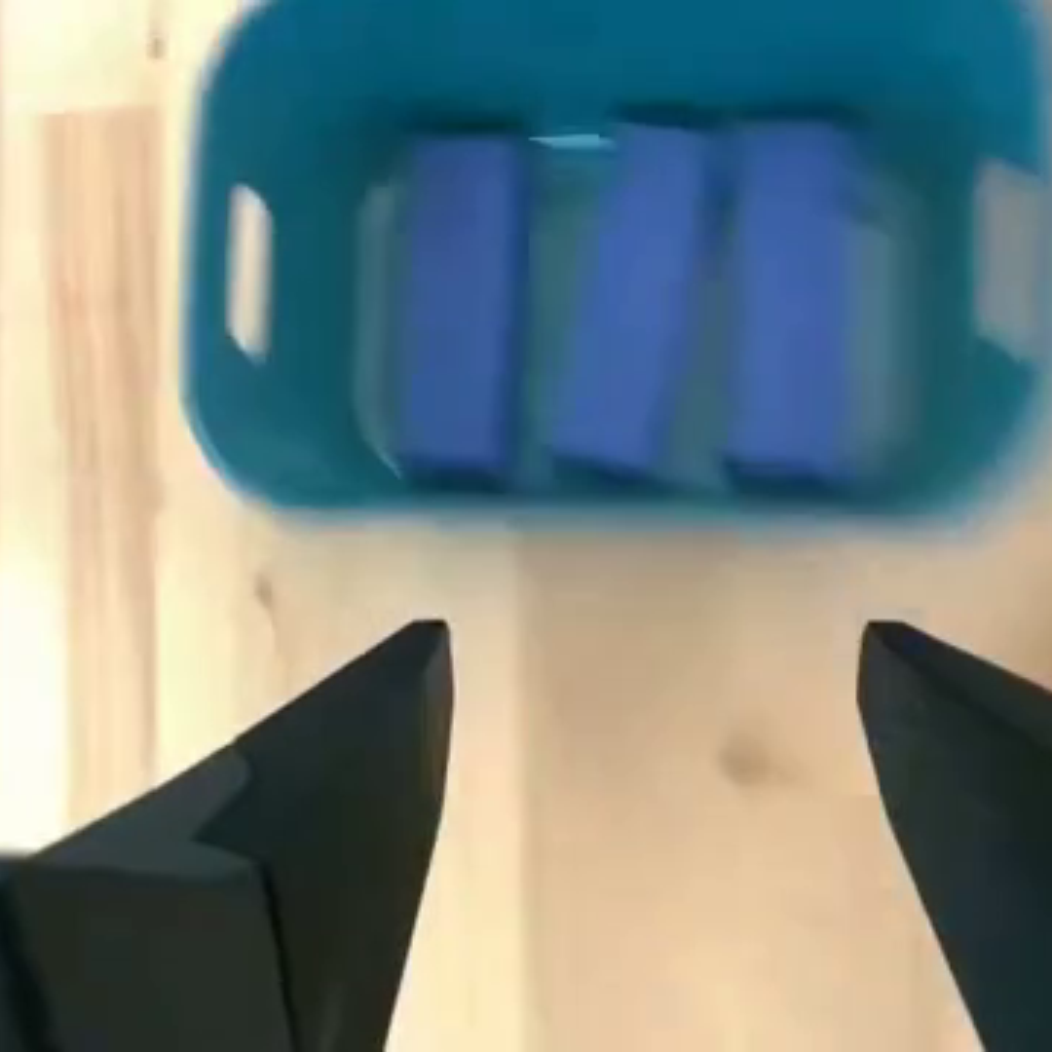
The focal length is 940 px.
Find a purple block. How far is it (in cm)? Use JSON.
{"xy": [626, 355], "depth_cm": 20.6}
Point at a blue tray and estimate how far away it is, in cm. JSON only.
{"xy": [340, 71], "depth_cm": 19.2}
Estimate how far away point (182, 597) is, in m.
0.229
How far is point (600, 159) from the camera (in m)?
0.219
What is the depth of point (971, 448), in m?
0.183
